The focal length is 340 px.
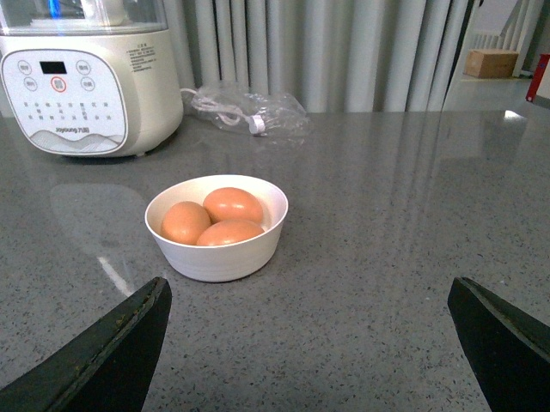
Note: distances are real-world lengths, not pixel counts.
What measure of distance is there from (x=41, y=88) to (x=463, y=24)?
0.721 metres

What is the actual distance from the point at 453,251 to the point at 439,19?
532 millimetres

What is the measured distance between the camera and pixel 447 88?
0.712 meters

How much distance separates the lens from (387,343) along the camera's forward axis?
226 mm

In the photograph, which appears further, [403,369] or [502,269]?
[502,269]

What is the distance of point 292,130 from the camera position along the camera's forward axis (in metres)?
0.587

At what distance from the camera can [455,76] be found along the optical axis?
699 millimetres

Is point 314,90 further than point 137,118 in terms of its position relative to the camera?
Yes

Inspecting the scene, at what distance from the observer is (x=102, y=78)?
0.413m

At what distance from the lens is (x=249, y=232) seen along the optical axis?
264mm

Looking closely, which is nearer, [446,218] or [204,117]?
[446,218]

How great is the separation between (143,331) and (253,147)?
0.474m

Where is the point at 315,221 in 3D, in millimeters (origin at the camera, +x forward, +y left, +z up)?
(353, -41, -12)

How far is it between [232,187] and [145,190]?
0.153m

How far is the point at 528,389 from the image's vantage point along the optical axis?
7.1cm

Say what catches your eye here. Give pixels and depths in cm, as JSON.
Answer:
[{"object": "white bowl", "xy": [215, 257], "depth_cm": 24.7}]

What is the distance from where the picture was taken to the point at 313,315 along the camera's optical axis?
0.811ft

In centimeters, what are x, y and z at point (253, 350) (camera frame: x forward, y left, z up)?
(22.3, 1.4, -9.2)
